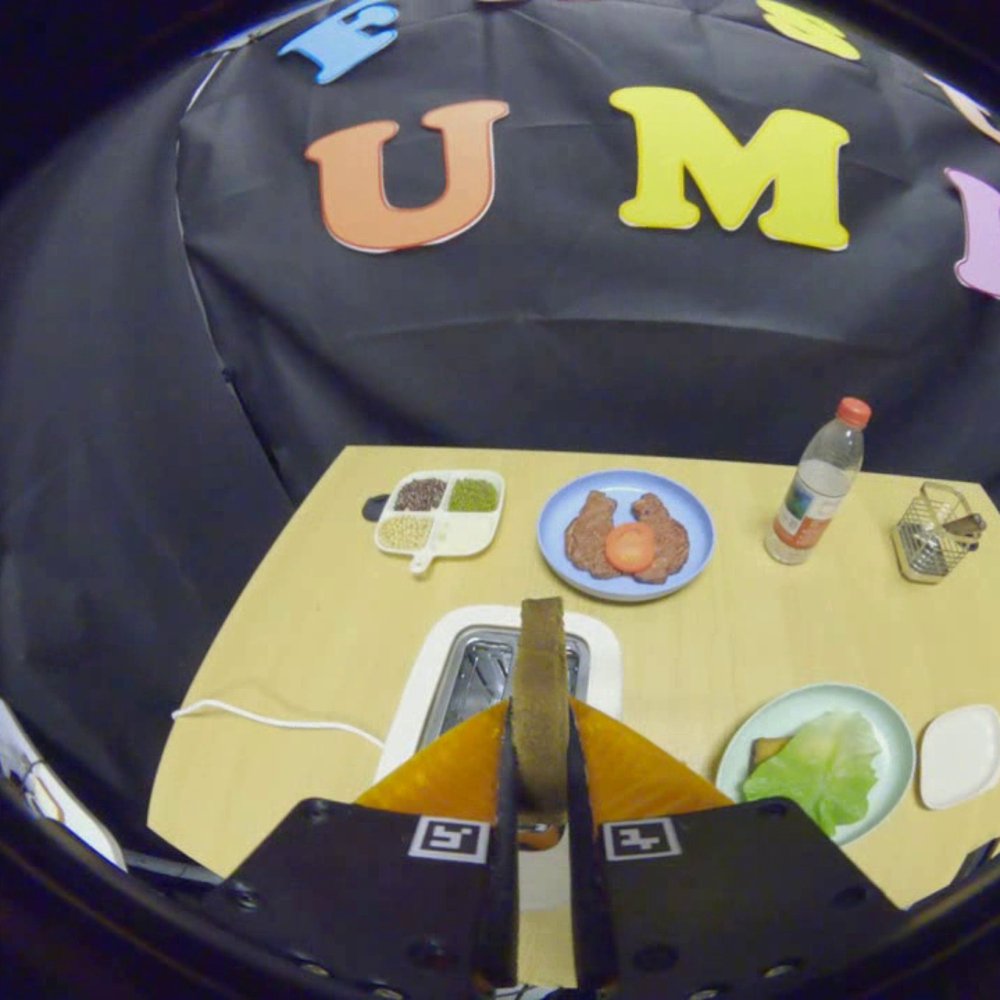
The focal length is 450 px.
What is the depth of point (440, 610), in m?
0.46
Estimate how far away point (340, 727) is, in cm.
34.3
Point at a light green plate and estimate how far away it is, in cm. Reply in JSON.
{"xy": [821, 699], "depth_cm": 32.4}
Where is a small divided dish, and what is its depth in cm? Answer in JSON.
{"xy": [427, 529], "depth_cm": 52.7}
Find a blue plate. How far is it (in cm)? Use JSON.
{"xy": [624, 484], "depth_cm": 58.4}
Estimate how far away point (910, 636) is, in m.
0.37
